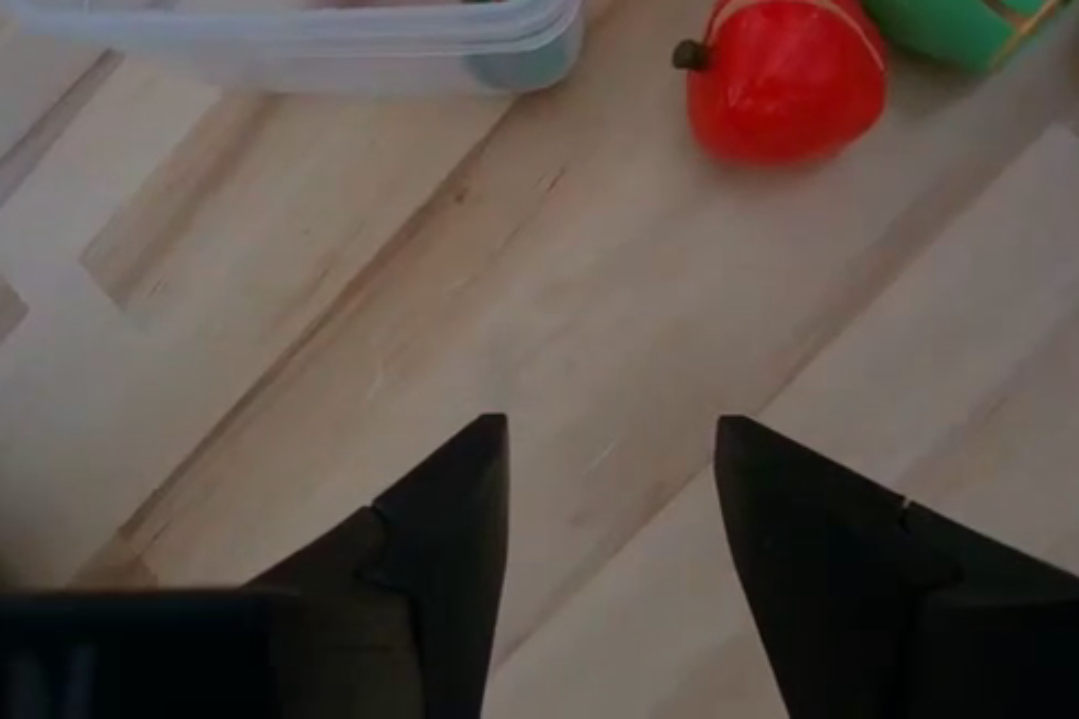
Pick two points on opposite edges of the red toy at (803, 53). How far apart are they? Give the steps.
True size ≈ 5.6 cm
Edge pixels: (687, 86), (877, 33)
Size in the image = √((877 - 687)² + (86 - 33)²) = 197 px
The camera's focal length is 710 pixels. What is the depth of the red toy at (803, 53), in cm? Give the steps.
Distance from the camera = focal length × true size / size in the image = 710 × 5.6 / 197 = 20.2 cm
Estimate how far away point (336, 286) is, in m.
0.269
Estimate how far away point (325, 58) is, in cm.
21.5
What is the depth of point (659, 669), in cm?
24.3
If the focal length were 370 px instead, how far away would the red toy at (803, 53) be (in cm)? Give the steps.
Distance from the camera = focal length × true size / size in the image = 370 × 5.6 / 197 = 10.5 cm
